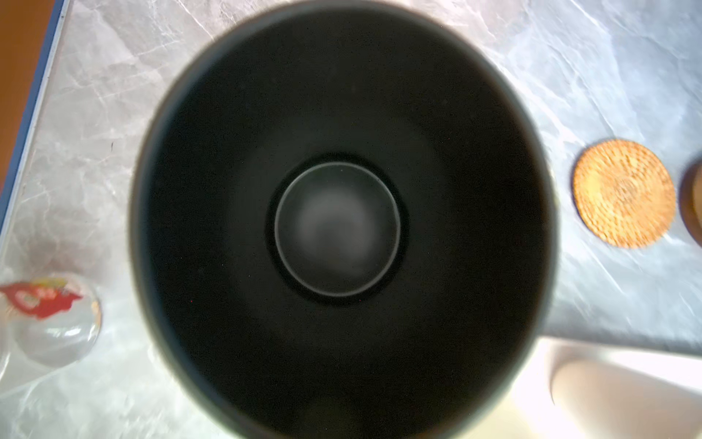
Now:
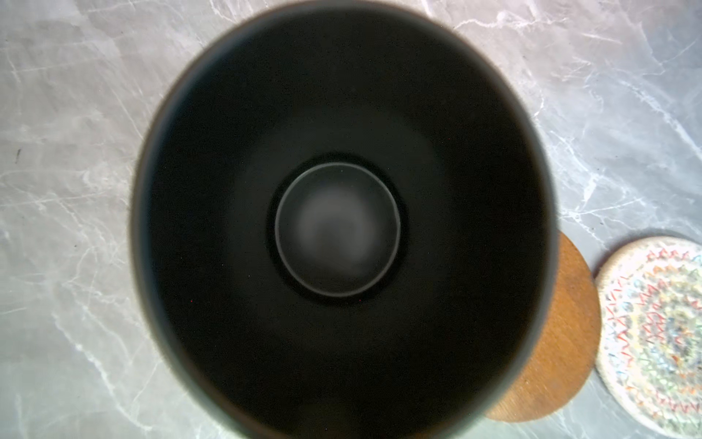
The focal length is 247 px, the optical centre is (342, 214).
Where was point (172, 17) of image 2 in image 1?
[190, 50]
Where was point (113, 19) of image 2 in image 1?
[154, 57]
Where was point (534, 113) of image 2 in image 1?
hidden
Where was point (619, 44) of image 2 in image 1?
[466, 26]
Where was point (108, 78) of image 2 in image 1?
[157, 93]
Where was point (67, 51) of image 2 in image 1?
[129, 81]
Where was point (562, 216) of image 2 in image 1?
hidden
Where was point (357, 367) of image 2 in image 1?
on the gripper
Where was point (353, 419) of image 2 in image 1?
on the gripper
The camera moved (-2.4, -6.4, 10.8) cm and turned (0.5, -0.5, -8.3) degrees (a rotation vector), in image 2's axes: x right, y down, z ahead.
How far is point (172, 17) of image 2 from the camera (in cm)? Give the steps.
In image 1: (190, 50)
Lens distortion: small, but non-square pixels can throw off triangulation
Depth by eye ≈ 16.7 cm
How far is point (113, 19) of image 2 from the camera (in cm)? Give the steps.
In image 1: (154, 57)
Lens distortion: small, but non-square pixels can throw off triangulation
Depth by eye ≈ 16.6 cm
